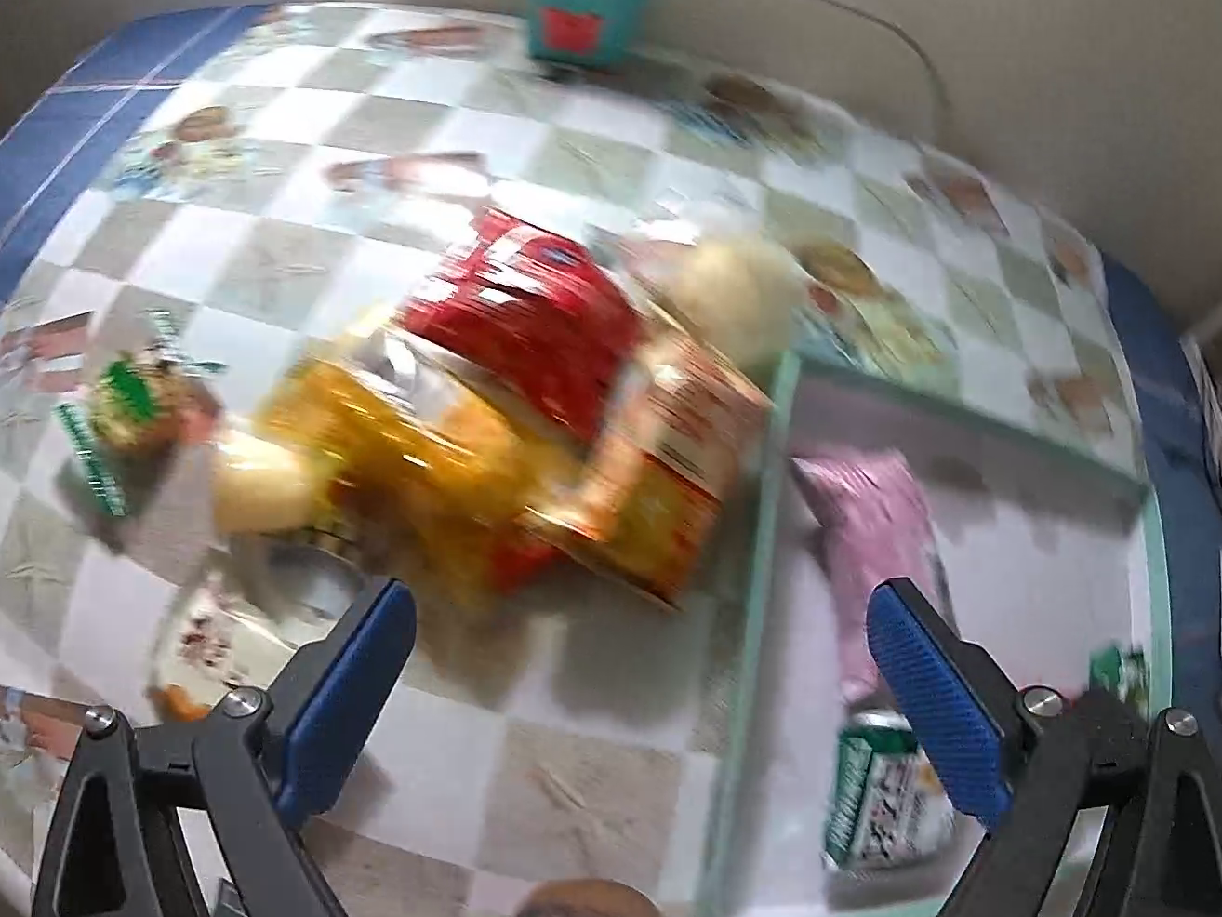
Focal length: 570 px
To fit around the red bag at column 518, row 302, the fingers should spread 85 millimeters.
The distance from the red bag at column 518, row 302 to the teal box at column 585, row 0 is 252 millimeters.
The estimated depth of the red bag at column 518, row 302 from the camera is 204 millimeters.
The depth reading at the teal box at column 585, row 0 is 299 millimeters.
